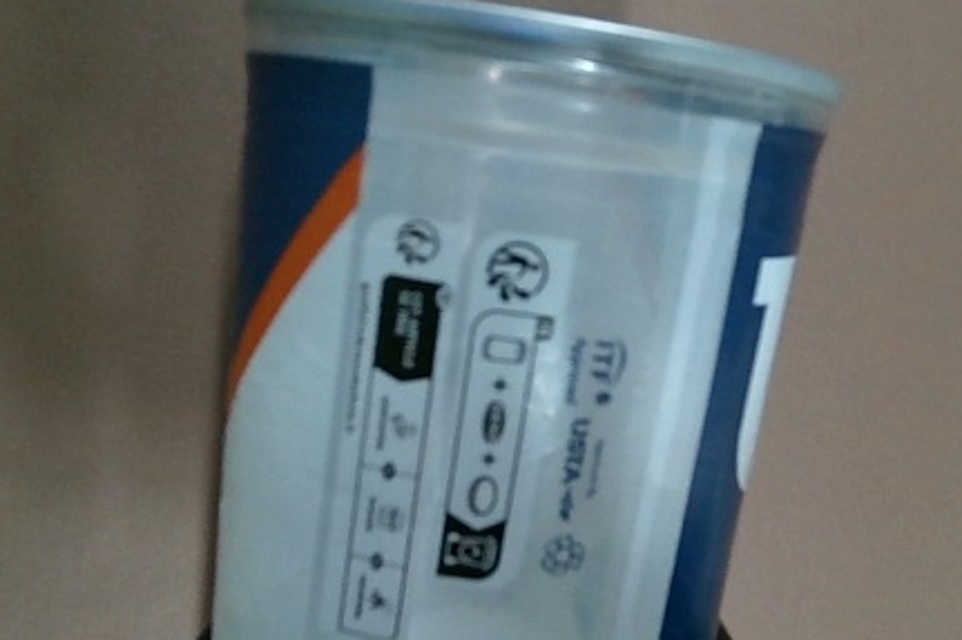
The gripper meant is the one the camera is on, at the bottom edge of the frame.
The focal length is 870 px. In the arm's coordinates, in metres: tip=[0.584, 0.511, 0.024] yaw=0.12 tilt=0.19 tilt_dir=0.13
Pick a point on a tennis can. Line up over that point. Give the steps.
Tennis can: at (523, 424)
Going straight down, the gripper lands at: (455, 558)
Gap right in the picture ≈ -0.003 m
Gap up in the picture ≈ 0.054 m
Picture right, in the arm's axes = (cos(yaw), sin(yaw)) = (cos(0.12), sin(0.12)) = (0.993, 0.120)
Picture up, in the arm's axes = (-sin(yaw), cos(yaw)) = (-0.120, 0.993)
Move = gap right × picture right + gap up × picture up = -0.003 × (0.993, 0.120) + 0.054 × (-0.120, 0.993) = (-0.009, 0.053) m
Target = tip + move = (0.584, 0.511) + (-0.009, 0.053) = (0.575, 0.564) m
Distance to move = √((-0.009)² + 0.053²) = 0.054 m
Lined up before the move (within 0.02 m)? 0.054 ≥ 0.02, so no
